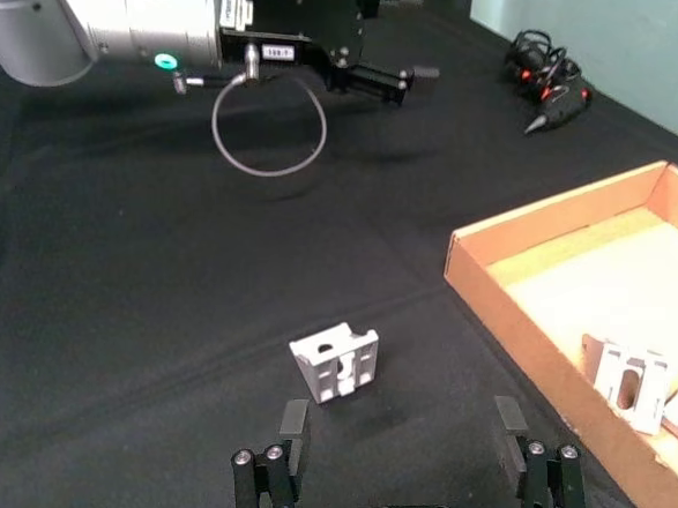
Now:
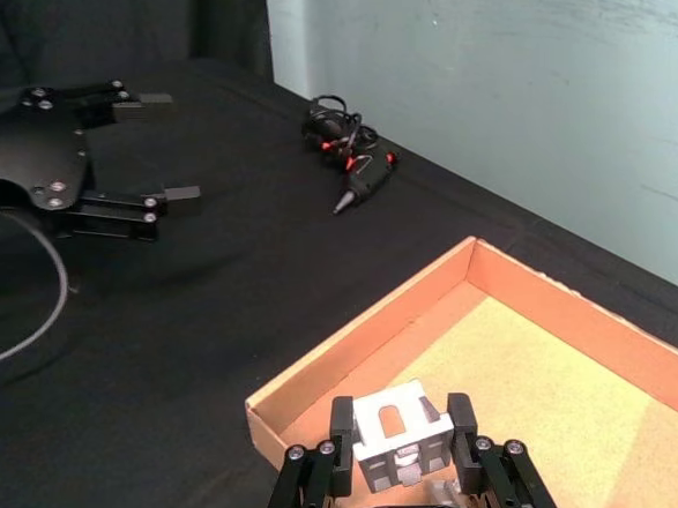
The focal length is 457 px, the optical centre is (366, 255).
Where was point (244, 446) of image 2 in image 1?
[437, 276]
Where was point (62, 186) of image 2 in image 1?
[348, 51]
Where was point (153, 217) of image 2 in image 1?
[404, 86]
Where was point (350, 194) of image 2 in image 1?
[543, 118]
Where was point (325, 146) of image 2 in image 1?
[525, 75]
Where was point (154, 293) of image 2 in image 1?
[371, 165]
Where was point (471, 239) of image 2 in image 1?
[662, 163]
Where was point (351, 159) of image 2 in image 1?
[548, 90]
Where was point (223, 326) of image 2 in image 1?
[424, 197]
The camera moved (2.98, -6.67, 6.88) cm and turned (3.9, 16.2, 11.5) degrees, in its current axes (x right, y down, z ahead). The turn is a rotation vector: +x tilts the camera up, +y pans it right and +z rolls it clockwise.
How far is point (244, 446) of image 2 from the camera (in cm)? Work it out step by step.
Match in image 1: (437, 276)
Lens distortion: small
Corrected for the turn = (437, 276) rotated by (-3.9, -16.2, -11.5) degrees = (314, 306)
Shift in y = 306 - 446 = -140 px
Pixels from centre = 306 - 255 = 51 px
Depth = (focal length × move down - pixels from centre × move ahead) / shift = (457 × (-6.67) - 51 × 6.88) / (-140) = (-3048.19 - 350.88) / (-140) = -3399.07 / (-140) = 24.3 cm
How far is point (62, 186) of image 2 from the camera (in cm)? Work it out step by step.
Match in image 1: (348, 51)
Lens distortion: small
Corrected for the turn = (348, 51) rotated by (-3.9, -16.2, -11.5) degrees = (177, 97)
Shift in x = 177 - 62 = 115 px
Pixels from centre = 177 - 366 = -189 px
Depth = (focal length × move right - pixels from centre × move ahead) / shift = (457 × 2.98 - (-189) × 6.88) / 115 = (1361.86 - (-1300.32)) / 115 = 2662.18 / 115 = 23.1 cm
